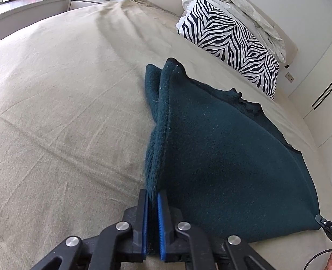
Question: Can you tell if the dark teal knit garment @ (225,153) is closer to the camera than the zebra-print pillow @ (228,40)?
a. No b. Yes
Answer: b

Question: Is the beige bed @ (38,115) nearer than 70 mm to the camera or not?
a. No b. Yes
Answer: a

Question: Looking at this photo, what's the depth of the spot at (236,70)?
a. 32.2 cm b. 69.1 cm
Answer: b

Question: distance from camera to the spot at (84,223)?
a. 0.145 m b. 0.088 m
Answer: b

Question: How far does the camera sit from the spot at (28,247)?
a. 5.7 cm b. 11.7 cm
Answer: a

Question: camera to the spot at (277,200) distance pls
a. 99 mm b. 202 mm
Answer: b

